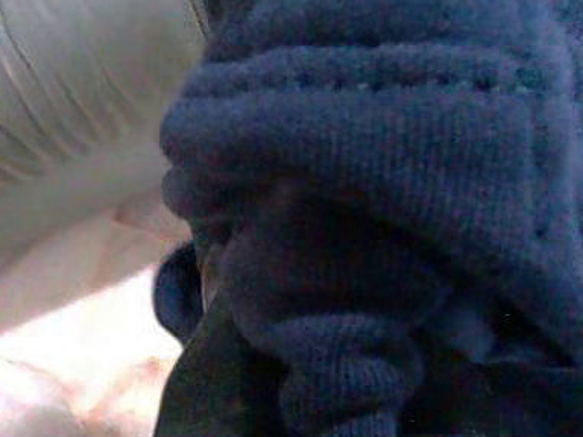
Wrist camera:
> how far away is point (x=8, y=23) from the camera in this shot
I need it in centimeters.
48.1 centimeters
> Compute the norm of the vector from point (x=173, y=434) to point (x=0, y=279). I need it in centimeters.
93.6 centimeters
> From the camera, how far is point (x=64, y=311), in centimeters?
86.1 centimeters
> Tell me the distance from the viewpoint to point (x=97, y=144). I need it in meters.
0.592 meters
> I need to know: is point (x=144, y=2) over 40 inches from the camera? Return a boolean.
false
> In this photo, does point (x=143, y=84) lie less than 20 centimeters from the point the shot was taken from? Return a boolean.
false
